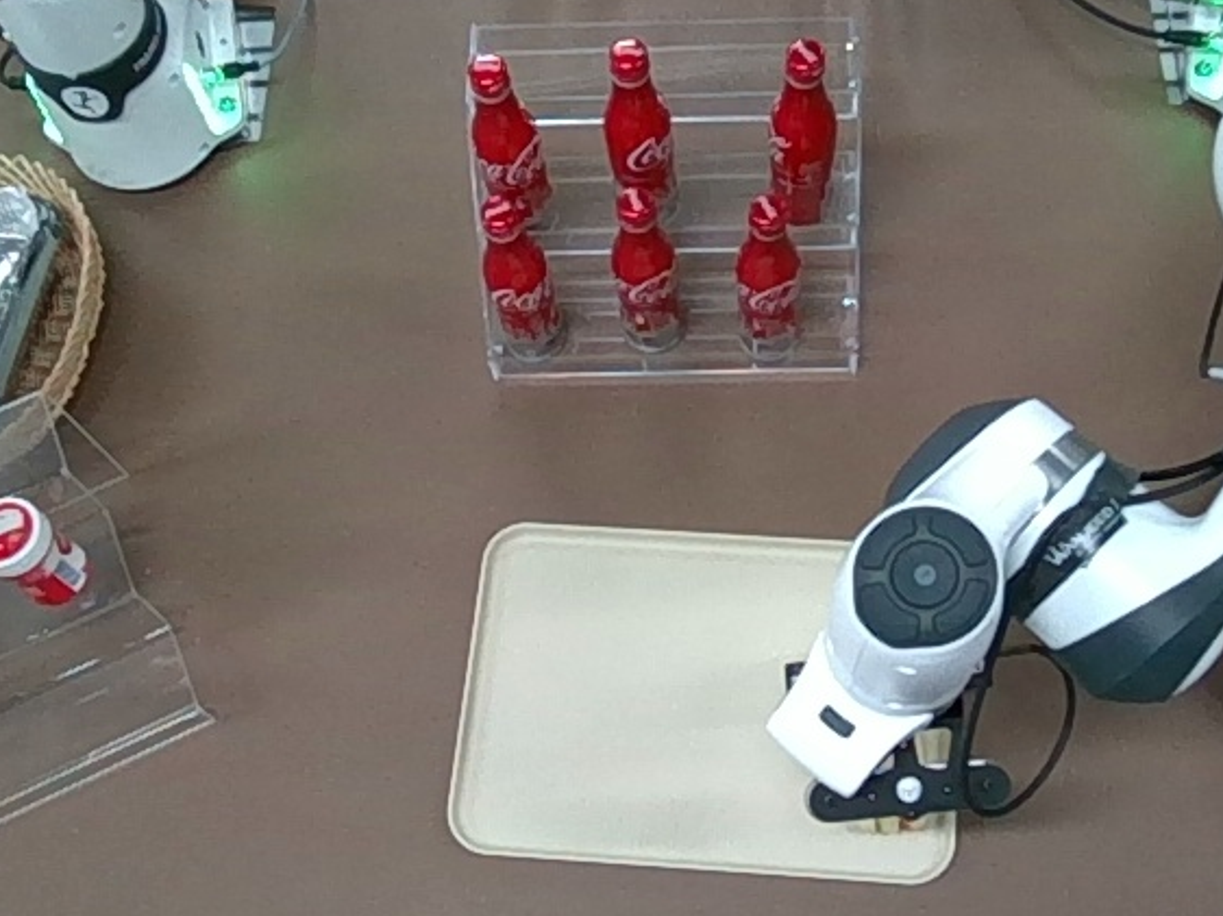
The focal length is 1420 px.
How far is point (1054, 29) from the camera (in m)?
1.31
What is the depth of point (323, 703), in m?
1.10
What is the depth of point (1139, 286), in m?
1.21
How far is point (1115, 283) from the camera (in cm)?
120.9
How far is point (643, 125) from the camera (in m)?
1.05
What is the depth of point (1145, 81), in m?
1.28
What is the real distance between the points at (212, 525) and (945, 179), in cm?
69.6
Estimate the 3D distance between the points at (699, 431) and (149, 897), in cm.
55.5
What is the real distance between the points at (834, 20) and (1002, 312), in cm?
33.9
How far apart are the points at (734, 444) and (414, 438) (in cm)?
26.8
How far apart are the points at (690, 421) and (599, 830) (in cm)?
34.6
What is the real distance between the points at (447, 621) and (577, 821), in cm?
19.4
